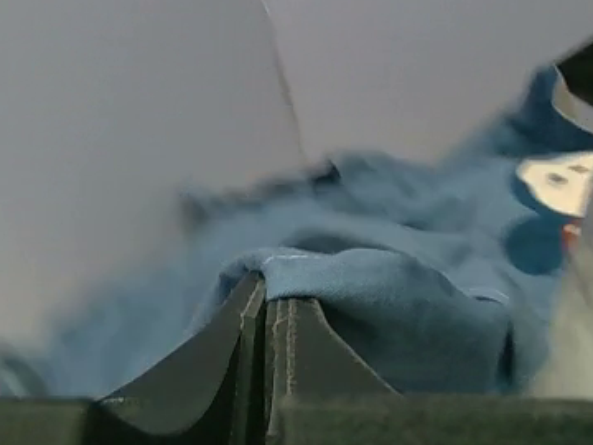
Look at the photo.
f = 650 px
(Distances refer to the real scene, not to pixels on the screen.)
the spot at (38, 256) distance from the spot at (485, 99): 54.7 centimetres
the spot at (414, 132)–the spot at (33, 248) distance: 50.6 centimetres
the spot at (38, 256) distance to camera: 65.1 centimetres
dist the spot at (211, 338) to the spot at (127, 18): 67.5 centimetres
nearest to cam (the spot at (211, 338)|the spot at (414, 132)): The spot at (211, 338)
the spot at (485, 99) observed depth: 79.5 centimetres
